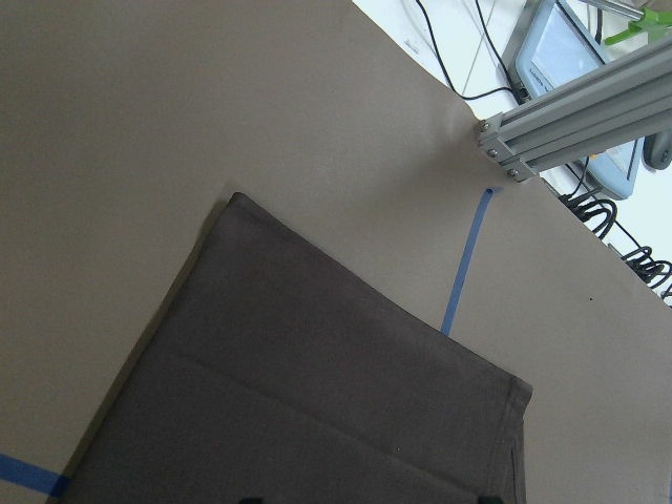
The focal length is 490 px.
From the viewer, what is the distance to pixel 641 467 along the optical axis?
1.754 ft

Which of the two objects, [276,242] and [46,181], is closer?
[46,181]

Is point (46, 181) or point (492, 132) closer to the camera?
point (46, 181)

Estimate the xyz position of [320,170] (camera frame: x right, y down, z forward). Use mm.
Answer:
(-12, -63, 368)

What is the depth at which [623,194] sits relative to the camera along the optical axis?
0.772 metres

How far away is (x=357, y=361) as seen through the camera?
35.6 cm

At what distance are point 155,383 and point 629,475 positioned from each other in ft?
1.667

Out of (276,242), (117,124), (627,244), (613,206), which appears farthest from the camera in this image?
(627,244)

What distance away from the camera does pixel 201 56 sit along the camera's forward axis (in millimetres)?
330

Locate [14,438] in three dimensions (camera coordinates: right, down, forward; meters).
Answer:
(-0.159, 0.090, 0.239)

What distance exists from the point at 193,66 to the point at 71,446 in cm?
24.1

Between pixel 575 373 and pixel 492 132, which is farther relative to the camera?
pixel 575 373

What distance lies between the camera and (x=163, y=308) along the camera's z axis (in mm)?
289

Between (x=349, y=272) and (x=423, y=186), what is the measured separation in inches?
4.51

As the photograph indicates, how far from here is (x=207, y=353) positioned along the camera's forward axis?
0.974 feet

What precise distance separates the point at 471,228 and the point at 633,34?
0.654 metres

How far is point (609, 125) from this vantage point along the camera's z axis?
0.387 meters

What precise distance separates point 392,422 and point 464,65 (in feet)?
1.609

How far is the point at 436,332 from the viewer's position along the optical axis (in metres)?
0.403

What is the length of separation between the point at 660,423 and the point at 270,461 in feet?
1.657

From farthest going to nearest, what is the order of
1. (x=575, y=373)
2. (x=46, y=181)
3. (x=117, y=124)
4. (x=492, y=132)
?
1. (x=575, y=373)
2. (x=492, y=132)
3. (x=117, y=124)
4. (x=46, y=181)

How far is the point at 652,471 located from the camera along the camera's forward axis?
54.6cm

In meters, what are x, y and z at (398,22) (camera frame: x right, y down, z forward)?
(0.075, -0.283, 0.594)
